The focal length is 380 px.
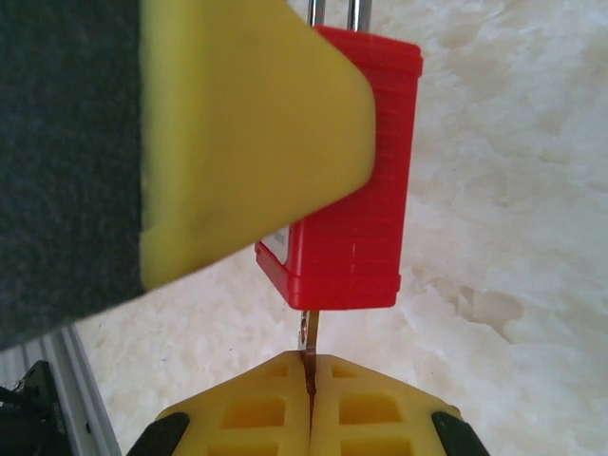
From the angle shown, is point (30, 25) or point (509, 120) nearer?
point (30, 25)

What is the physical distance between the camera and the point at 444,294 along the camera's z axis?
0.832ft

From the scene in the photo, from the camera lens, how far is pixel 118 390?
0.366 m

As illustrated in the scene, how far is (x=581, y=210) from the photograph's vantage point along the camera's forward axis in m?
0.235

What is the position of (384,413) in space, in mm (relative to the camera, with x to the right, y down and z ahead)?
(15, 35, 72)

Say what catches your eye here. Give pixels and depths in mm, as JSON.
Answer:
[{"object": "thin metal key", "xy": [310, 334], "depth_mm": 87}]

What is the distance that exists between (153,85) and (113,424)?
40.4 centimetres

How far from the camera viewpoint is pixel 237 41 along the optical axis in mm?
37

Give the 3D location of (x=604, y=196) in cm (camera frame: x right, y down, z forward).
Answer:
(18.9, -2.2, 23.2)

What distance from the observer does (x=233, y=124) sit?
1.49 inches

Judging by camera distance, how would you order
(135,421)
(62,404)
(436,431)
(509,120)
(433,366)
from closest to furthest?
(436,431), (433,366), (509,120), (135,421), (62,404)

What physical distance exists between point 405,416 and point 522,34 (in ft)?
1.240

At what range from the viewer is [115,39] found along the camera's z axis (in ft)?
0.102

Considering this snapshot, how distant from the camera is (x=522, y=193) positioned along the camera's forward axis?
25.9 cm

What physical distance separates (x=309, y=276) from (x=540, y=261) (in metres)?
0.224

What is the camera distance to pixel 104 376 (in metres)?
0.387

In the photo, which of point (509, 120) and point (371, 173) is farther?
point (509, 120)

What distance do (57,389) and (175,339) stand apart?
0.182 m
